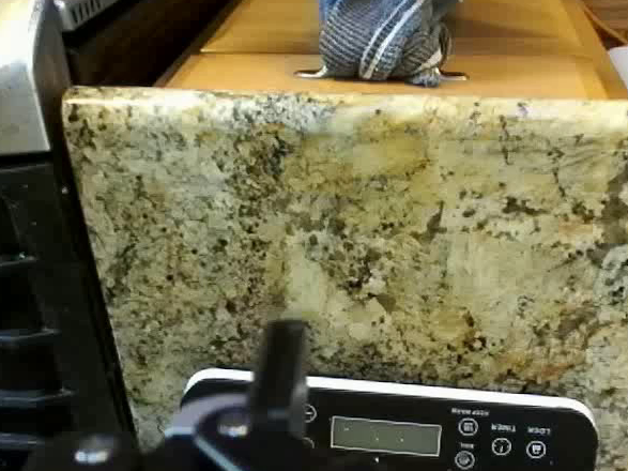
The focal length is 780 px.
Compute the norm of the vector from the black flat appliance at 381,436 to the granite counter at 392,243.
A: 134 mm
B: 646 mm
C: 294 mm
D: 61 mm
A: 134 mm
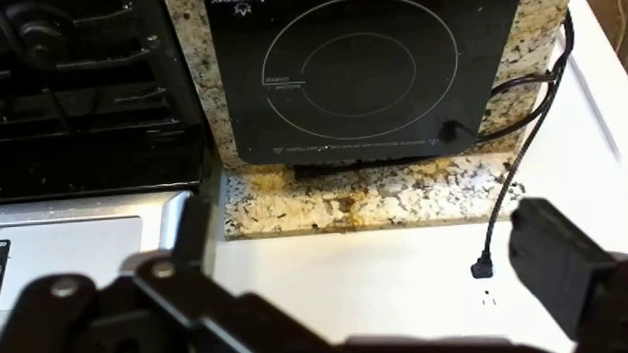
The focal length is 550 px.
Compute the norm of the vector from the black induction cooktop at 358,65 to the spot at 138,196.
A: 301 mm
B: 96 mm
C: 170 mm
A: 301 mm
